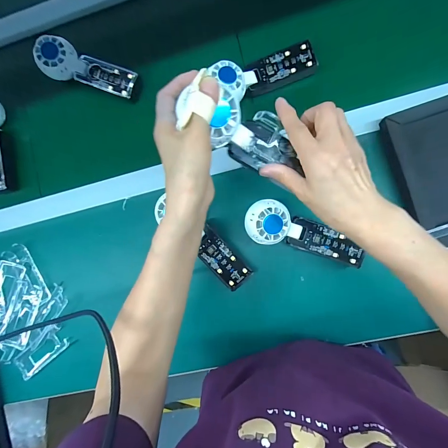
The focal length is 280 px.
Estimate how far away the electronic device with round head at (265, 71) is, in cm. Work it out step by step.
Endpoints: (224, 82), (313, 50)
Actual span ≈ 14.1 cm
Apparent span = √((313 - 224)² + (82 - 50)²) = 95 px
Depth = focal length · actual span / apparent span = 280 · 14.1 / 95 = 41.6 cm
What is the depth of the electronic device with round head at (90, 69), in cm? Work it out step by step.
Endpoints: (33, 47), (132, 94)
Actual span ≈ 17.8 cm
Apparent span = √((132 - 33)² + (94 - 47)²) = 110 px
Depth = focal length · actual span / apparent span = 280 · 17.8 / 110 = 45.3 cm
